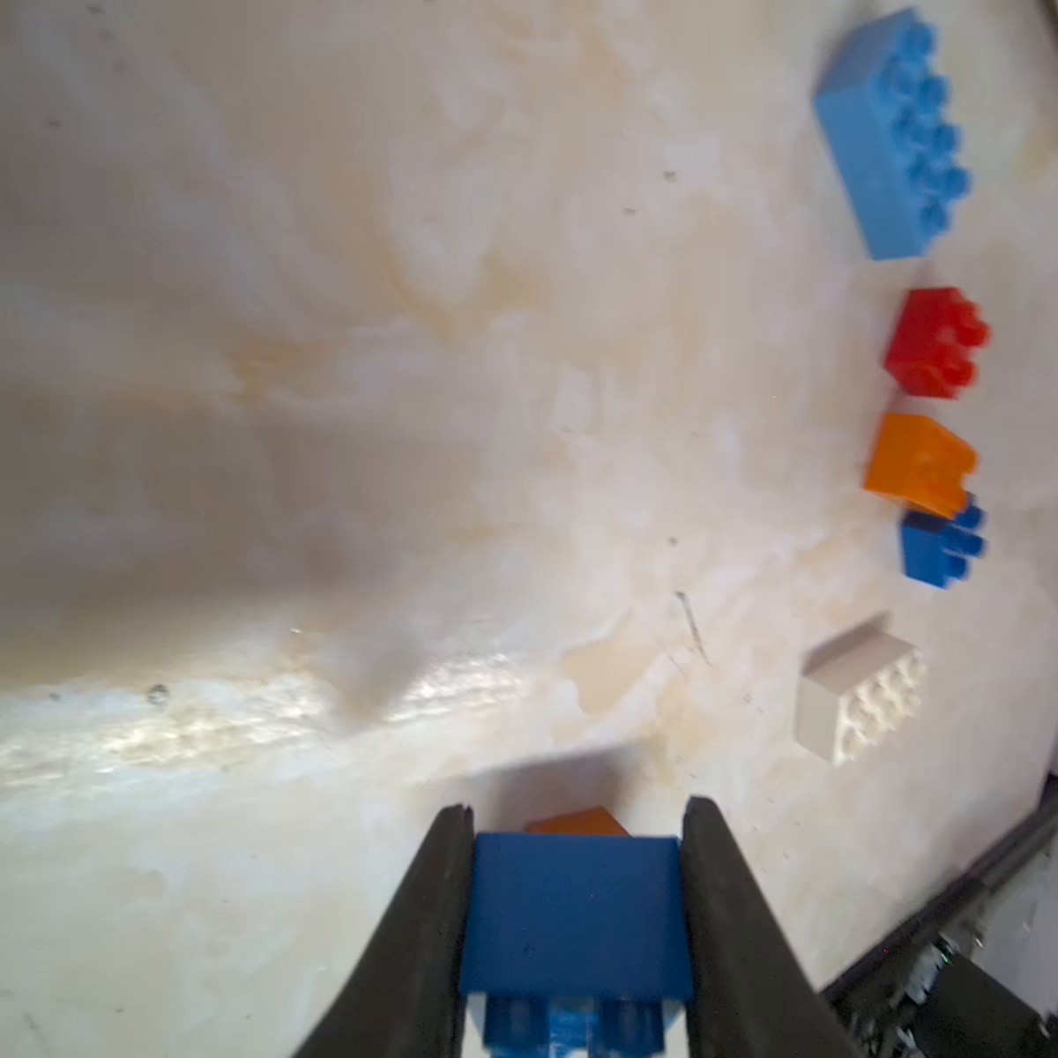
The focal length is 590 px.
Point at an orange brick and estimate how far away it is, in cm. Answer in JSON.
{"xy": [924, 460], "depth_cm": 23.3}
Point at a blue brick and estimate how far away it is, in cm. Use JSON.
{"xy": [883, 93], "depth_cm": 17.3}
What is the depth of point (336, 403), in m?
0.120
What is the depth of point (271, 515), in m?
0.117
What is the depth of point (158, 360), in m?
0.102
